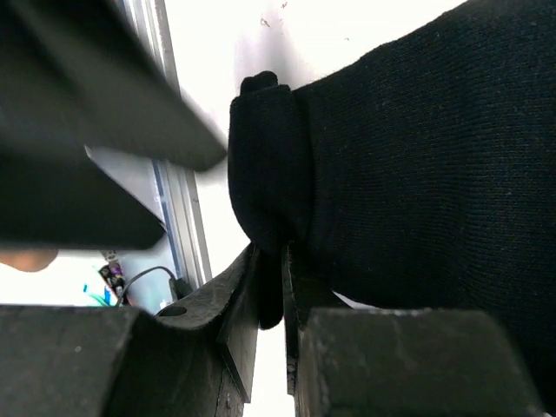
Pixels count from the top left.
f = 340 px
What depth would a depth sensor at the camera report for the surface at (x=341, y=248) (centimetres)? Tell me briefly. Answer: Its depth is about 12.7 centimetres.
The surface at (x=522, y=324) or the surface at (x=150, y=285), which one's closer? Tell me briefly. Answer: The surface at (x=522, y=324), it seems.
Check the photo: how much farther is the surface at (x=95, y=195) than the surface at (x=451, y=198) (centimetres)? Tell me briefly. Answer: 3.9 centimetres farther.
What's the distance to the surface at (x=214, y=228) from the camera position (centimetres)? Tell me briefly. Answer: About 24.9 centimetres.
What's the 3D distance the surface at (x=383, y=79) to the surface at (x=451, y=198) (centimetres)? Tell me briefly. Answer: Approximately 4.0 centimetres.
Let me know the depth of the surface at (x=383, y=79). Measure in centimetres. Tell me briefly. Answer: The depth is 10.0 centimetres.
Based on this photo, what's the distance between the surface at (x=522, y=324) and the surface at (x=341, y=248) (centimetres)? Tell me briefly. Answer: They're about 5.9 centimetres apart.
